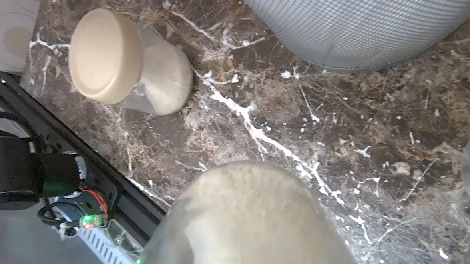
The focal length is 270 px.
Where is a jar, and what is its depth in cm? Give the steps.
Position in the image: (128, 69)
Edges: (114, 103), (146, 28)
Size in pixels = √((146 - 114)² + (103 - 28)²) = 82 px
Real size ≈ 7.9 cm
Depth = focal length · real size / size in pixels = 270 · 7.9 / 82 = 26.0 cm
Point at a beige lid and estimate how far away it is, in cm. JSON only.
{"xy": [104, 52], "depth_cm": 25.4}
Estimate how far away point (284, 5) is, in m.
0.149
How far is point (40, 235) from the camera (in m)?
0.492
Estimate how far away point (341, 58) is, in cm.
22.9
